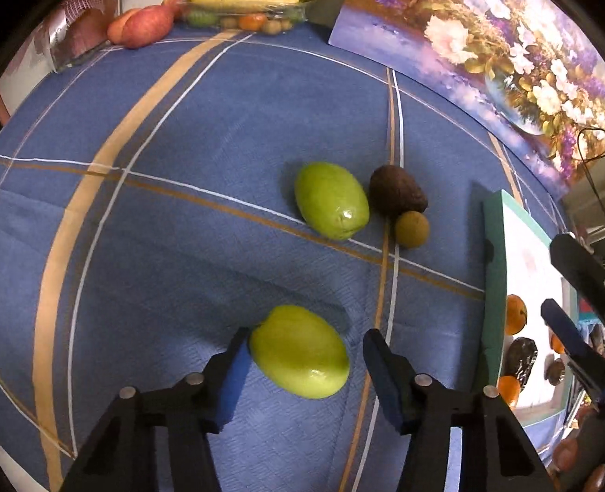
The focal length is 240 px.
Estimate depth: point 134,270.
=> 0.117m.
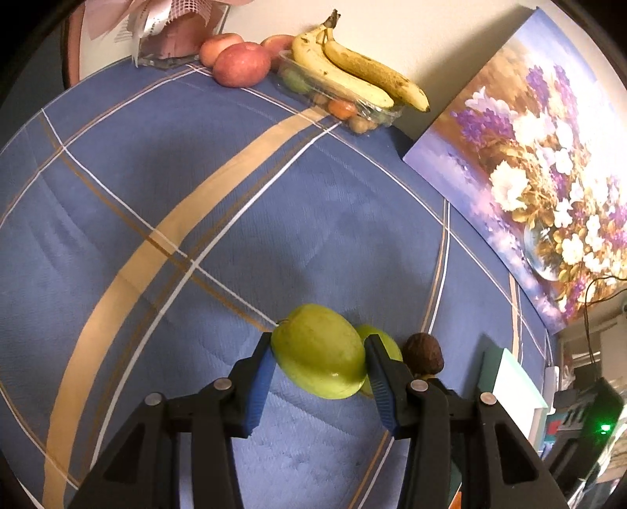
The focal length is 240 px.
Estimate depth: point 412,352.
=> 0.175m.
